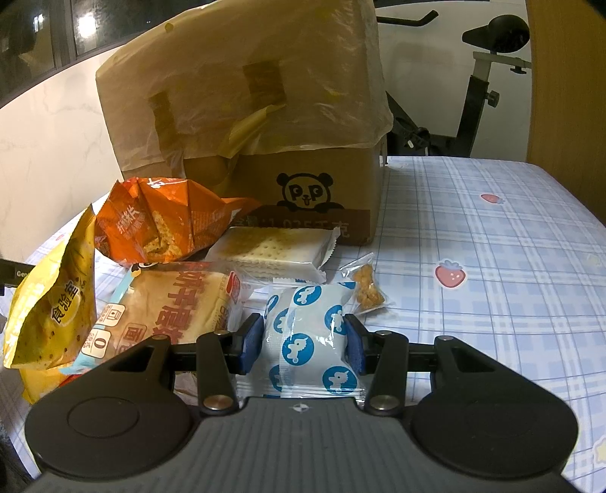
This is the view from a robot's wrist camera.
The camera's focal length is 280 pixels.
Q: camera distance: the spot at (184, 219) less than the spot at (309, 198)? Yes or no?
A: Yes
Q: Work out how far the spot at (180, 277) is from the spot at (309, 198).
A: Approx. 4.7 in
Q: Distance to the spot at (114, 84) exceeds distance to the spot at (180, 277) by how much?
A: Approx. 2.0 in
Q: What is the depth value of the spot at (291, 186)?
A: Approx. 8.8 in
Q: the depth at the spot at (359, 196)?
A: Approx. 8.3 in
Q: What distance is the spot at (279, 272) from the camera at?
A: Approx. 8.3 in
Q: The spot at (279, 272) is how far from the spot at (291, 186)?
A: Approx. 2.7 in
